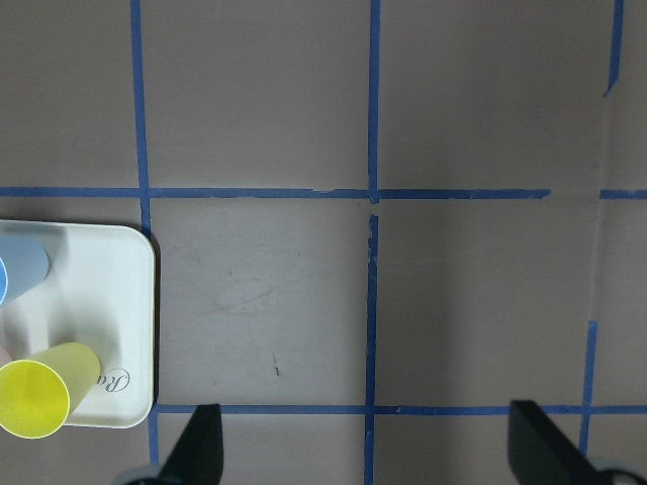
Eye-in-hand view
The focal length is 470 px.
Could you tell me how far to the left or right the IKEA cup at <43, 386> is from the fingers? left: 30.2 centimetres
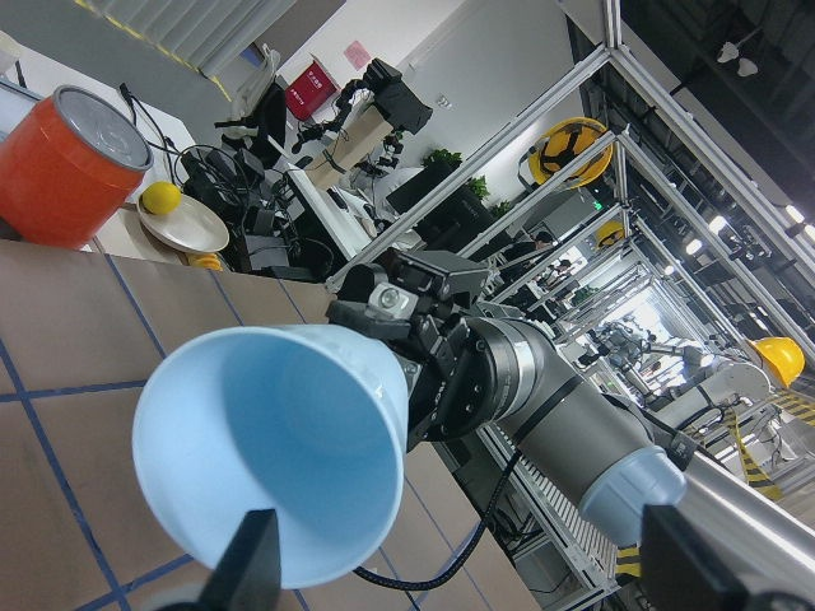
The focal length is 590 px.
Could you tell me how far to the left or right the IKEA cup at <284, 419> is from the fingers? left: 6.1 centimetres
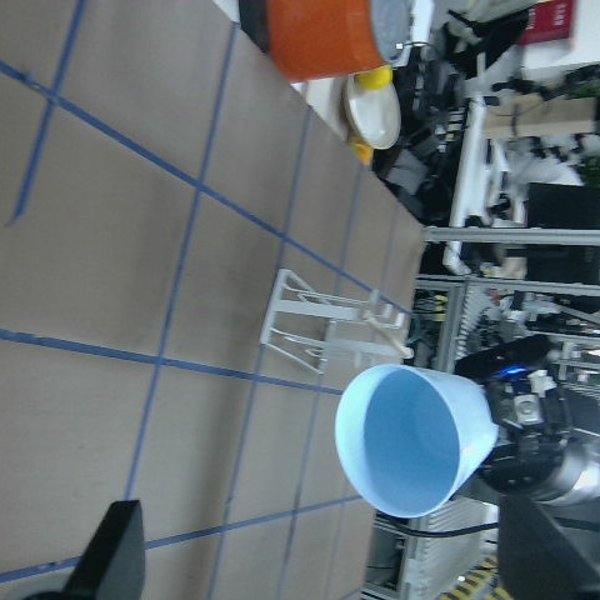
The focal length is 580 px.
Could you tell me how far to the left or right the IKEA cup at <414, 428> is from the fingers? right: 9.7 centimetres
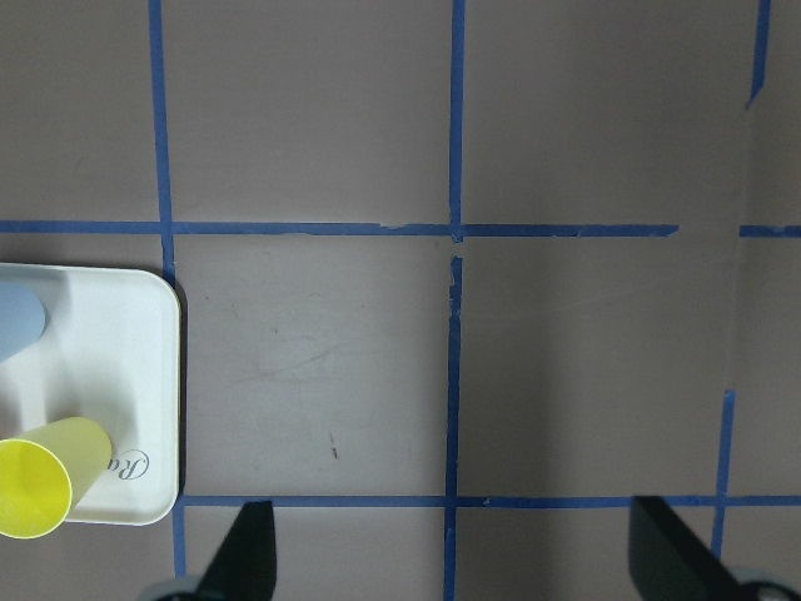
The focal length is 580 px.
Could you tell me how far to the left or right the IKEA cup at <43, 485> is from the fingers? left: 30.6 centimetres
